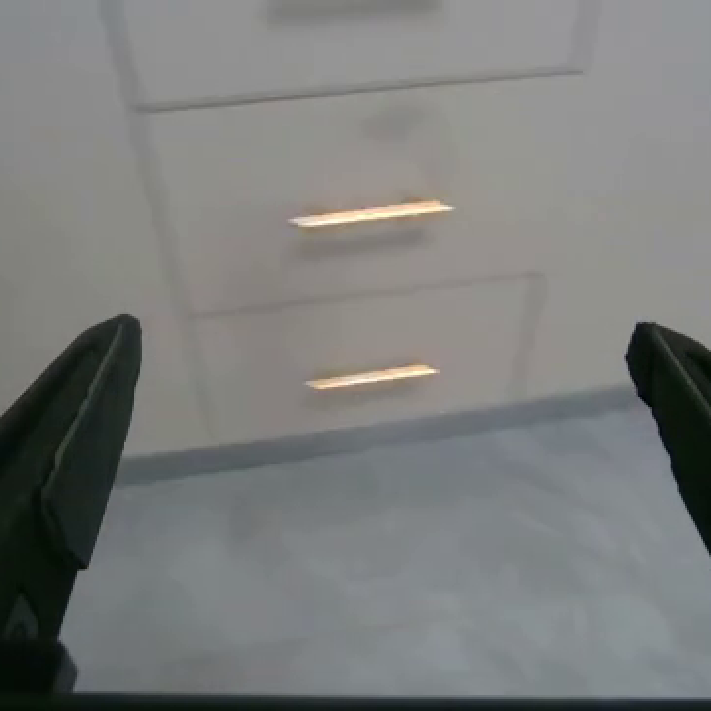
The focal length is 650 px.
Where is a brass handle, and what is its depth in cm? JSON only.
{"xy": [413, 372], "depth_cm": 76.8}
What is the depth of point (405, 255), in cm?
67.5
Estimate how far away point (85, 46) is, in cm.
49.2
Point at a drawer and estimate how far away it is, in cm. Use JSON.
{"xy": [449, 328], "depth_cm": 75.0}
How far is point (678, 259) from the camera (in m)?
0.747
